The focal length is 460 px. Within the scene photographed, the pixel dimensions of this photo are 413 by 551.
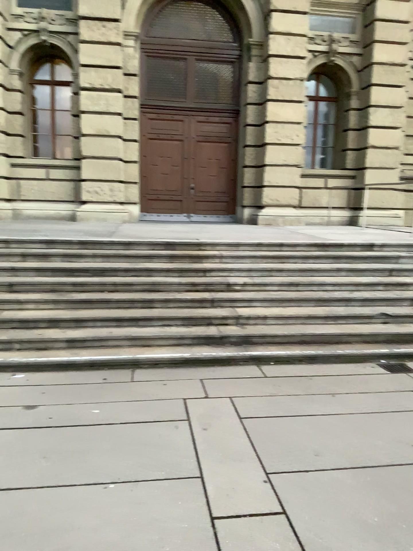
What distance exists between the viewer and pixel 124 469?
2770mm

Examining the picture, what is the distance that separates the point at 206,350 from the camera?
16.1 feet

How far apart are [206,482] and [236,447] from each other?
45 cm

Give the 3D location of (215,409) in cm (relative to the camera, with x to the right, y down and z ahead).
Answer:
(8, 111, 364)

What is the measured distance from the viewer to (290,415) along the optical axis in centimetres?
356

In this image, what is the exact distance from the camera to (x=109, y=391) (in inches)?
155

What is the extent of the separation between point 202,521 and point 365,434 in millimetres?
1499

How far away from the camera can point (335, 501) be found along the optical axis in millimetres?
2508

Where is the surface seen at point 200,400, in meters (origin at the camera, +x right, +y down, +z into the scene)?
(-0.05, 1.09, 3.81)

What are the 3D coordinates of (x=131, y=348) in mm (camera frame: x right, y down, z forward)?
(-793, 844, 4867)

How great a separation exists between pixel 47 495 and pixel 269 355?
2.87 metres

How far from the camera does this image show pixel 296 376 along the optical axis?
4.38m

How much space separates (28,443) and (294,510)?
1776mm

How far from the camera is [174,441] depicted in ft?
10.2

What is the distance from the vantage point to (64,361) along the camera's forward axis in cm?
461

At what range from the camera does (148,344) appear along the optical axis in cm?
495

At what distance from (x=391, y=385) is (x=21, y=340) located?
3698 millimetres
